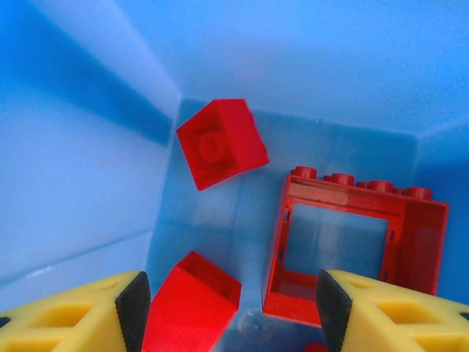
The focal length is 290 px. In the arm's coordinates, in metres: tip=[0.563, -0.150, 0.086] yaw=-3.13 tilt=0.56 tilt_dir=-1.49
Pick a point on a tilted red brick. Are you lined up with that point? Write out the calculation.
Tilted red brick: pixel (192, 304)
Spot straight below the gripper: (236, 256)
Gap right in the image ≈ -0.017 m
Gap up in the image ≈ -0.014 m
Image right, in the arm's axes = (cos(yaw), sin(yaw)) = (cos(-3.13), sin(-3.13)) = (-1.000, -0.012)
Image up, in the arm's axes = (-sin(yaw), cos(yaw)) = (0.012, -1.000)
Move = gap right × image right + gap up × image up = -0.017 × (-1.000, -0.012) + (-0.014) × (0.012, -1.000) = (0.017, 0.014) m
New position = tip + move = (0.563, -0.150) + (0.017, 0.014) = (0.580, -0.136) m
Length of the move = √(0.017² + 0.014²) = 0.022 m
Lined up (within 0.02 m)? 0.022 ≥ 0.02, so no
